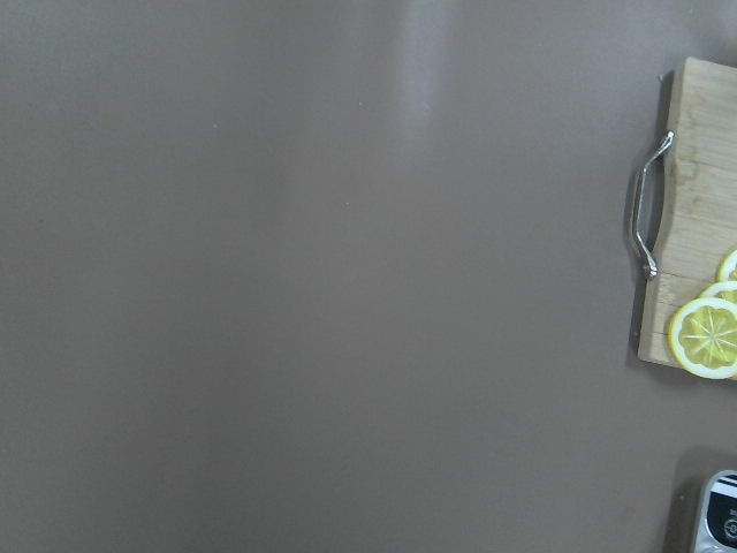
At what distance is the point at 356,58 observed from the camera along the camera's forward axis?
422 millimetres

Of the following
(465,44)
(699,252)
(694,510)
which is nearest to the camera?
(694,510)

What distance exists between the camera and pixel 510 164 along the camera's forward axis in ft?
1.363

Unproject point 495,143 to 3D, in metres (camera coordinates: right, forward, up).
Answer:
(0.099, 0.417, 0.106)

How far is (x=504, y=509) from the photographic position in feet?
1.253

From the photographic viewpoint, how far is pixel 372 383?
1.280 ft

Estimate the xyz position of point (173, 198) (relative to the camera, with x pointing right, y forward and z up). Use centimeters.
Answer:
(-14.7, 40.2, 6.1)

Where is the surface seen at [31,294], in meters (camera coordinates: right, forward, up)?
(-0.246, 0.389, -0.011)

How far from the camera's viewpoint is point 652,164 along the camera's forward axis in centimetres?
42.0

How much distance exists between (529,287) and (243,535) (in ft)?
0.892

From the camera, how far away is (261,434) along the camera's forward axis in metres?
0.382

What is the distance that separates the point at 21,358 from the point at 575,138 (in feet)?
1.461

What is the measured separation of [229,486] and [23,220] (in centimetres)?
24.8

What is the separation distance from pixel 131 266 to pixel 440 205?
23.4 centimetres

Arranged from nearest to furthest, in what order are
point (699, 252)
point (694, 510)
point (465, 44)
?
point (694, 510)
point (699, 252)
point (465, 44)

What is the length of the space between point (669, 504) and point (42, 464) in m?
0.449

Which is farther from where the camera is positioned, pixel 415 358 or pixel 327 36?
pixel 327 36

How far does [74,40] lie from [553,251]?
40.5 centimetres

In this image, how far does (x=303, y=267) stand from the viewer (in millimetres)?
399

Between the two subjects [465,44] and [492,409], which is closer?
[492,409]

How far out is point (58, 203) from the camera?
0.399 metres

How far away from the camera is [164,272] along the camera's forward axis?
0.395 m

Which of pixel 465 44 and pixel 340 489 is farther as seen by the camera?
pixel 465 44
